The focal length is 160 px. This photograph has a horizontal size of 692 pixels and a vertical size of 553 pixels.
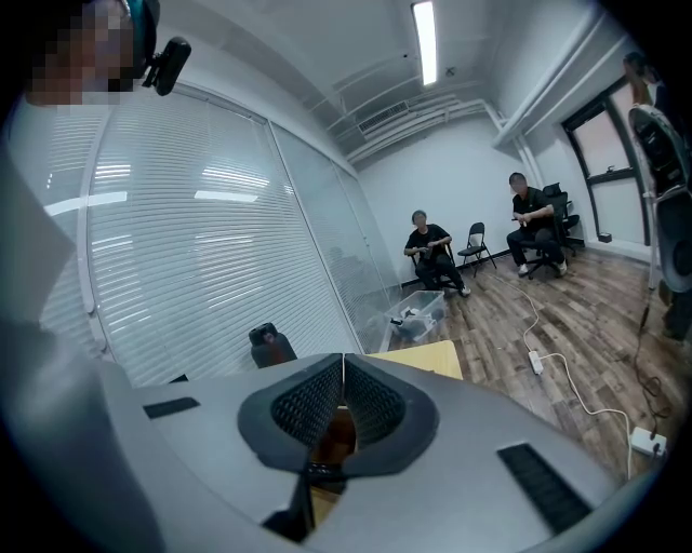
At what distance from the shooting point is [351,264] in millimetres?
1456

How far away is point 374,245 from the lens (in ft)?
7.40

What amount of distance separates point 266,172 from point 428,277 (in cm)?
215.3

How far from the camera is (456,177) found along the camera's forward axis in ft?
7.15

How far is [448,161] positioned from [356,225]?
6.840 ft

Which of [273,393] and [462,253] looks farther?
[462,253]

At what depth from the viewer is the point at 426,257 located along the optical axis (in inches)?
80.14

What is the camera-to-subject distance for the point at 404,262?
2.84 meters

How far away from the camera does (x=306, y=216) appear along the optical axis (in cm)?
106.8

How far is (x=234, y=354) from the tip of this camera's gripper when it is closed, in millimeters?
586

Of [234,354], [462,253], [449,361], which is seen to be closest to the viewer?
[449,361]

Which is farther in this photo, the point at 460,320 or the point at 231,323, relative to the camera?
the point at 460,320

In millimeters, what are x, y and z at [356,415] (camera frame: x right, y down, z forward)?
(6, 90, 84)

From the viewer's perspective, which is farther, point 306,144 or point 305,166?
point 306,144

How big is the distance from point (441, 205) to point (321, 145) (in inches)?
81.56

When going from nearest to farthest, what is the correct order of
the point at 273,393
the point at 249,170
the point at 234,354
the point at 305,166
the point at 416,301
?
the point at 273,393 < the point at 234,354 < the point at 249,170 < the point at 305,166 < the point at 416,301

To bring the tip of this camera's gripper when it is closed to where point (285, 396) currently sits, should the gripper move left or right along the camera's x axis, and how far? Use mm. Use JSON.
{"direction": "left", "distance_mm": 19}

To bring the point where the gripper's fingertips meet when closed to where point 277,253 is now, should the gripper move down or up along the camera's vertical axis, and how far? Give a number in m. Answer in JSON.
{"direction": "up", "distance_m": 0.157}

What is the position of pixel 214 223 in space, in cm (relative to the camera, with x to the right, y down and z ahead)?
(-53.7, -20.6, 54.3)

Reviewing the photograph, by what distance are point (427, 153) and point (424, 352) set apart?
318.1 centimetres

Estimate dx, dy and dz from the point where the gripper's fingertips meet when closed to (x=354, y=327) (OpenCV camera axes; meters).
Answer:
(0.062, 0.349, 1.060)

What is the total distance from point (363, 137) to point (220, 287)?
311.8 centimetres

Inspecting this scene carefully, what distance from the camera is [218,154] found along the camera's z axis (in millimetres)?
596

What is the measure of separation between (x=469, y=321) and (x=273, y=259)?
5.884ft

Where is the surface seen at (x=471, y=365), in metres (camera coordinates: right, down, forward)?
(0.924, 0.681, 0.934)

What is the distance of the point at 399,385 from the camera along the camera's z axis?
0.06m

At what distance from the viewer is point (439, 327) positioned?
4.980 ft
